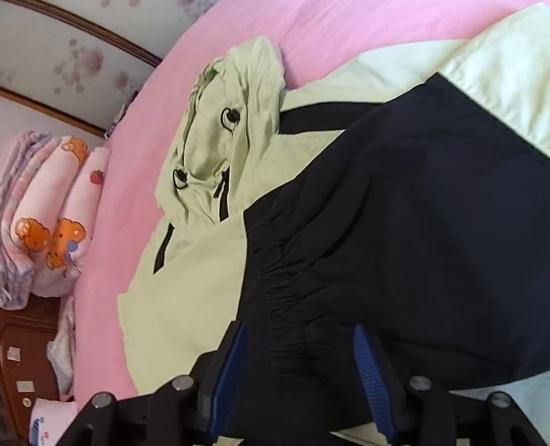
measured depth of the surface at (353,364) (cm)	14.8
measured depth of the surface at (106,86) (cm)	171.8
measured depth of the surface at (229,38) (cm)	56.9
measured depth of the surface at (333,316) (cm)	16.3
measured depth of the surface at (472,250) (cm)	11.8
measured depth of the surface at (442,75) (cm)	16.1
